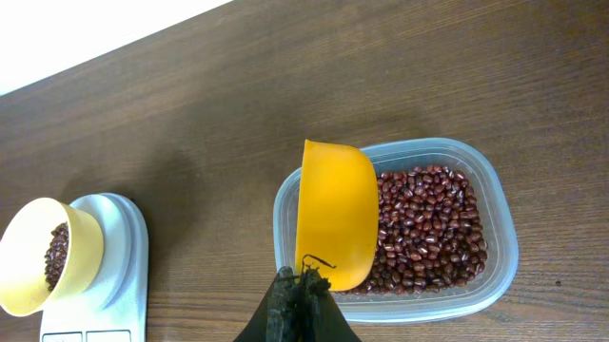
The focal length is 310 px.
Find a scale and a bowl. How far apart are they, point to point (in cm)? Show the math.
Scale: at (98, 316), depth ≈ 34.6 cm
Bowl: at (26, 295), depth ≈ 33.4 cm
Offset across the image ≈ 7.6 cm
Depth offset = 34.6 - 33.4 = 1.2 cm
Total distance = sqrt(offset across the image^2 + depth offset^2) = sqrt(7.6^2 + 1.2^2) = 7.7 cm
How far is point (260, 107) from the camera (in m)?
0.37
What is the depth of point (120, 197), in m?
0.38
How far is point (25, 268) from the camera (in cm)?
35.3
